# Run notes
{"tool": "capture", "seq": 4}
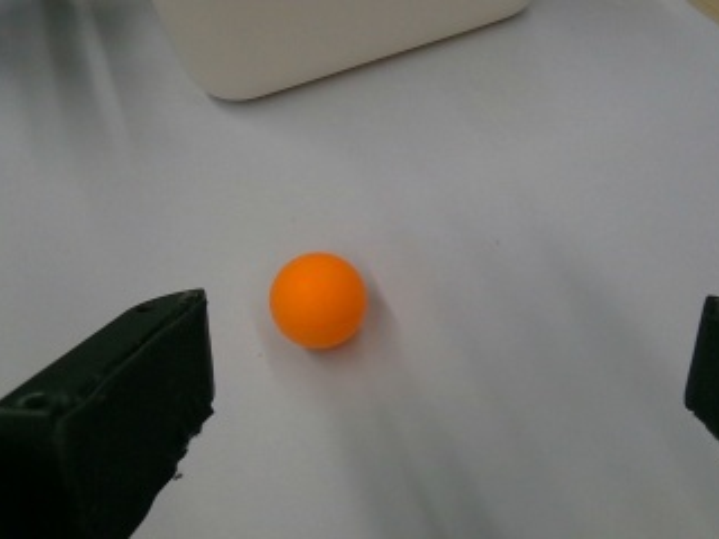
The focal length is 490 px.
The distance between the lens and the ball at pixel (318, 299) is 18.8 centimetres.
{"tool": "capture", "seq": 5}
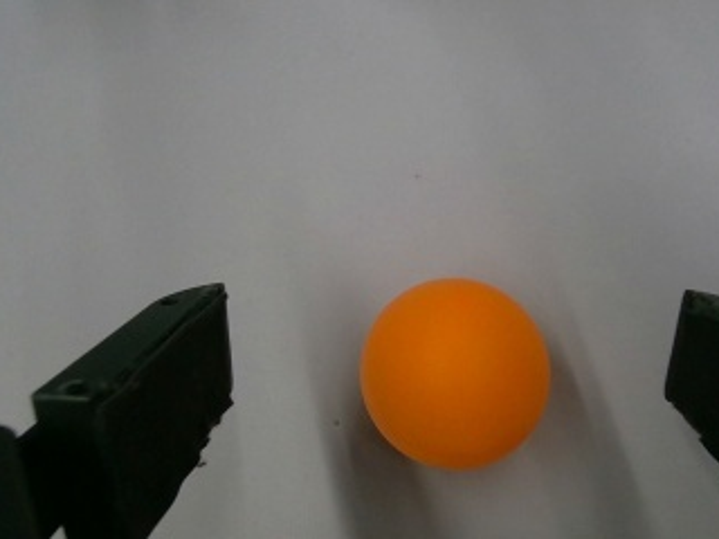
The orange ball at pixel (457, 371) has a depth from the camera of 8.9 centimetres.
